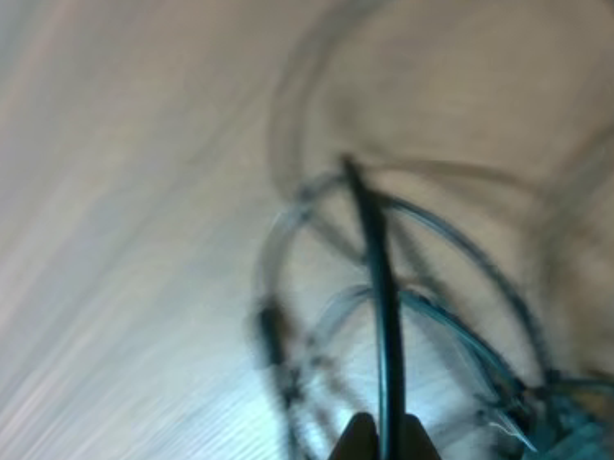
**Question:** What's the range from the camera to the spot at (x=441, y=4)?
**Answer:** 18.3 centimeters

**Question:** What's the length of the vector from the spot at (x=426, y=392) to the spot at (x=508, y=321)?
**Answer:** 3.7 centimeters

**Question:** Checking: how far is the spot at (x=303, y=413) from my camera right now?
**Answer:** 20.3 centimeters

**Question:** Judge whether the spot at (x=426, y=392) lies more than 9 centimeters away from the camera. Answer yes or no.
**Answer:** Yes

